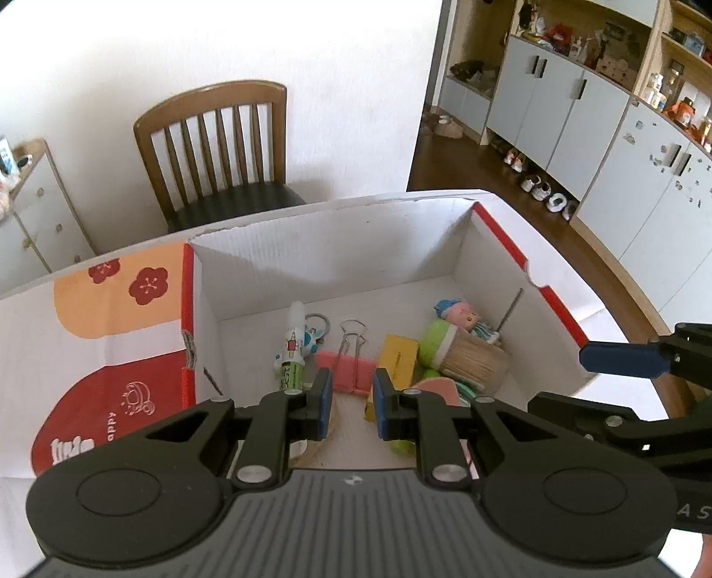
Prompt: How far does the glue stick near (291, 351) lie from the point of view of this shot? Measure in inches. Format: JSON
Response: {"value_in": 10.7}

Prompt: So how much further back is the wooden chair near (218, 146) than the toothpick holder near (471, 362), then? Measure in inches. Format: JSON
Response: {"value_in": 25.0}

Prompt: How far does pixel (456, 256) lie from the point of view of this shot? Measure in inches. Format: JSON
Response: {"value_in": 14.6}

Prompt: Estimate how far from the lens the yellow block near (398, 360) is. Measure in inches. Format: JSON
Response: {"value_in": 11.0}

Prompt: In the actual world, the open cardboard box near (503, 240) is how far from pixel (110, 142)? Measure in inches. Format: JSON
Response: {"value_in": 41.2}

Prompt: Find the depth of the green ball near (434, 340). Measure in inches. Format: JSON
Response: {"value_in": 11.2}

Prompt: Compute the depth of the pink binder clip near (346, 374) in camera coordinates. Measure in inches. Format: JSON
Response: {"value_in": 11.1}

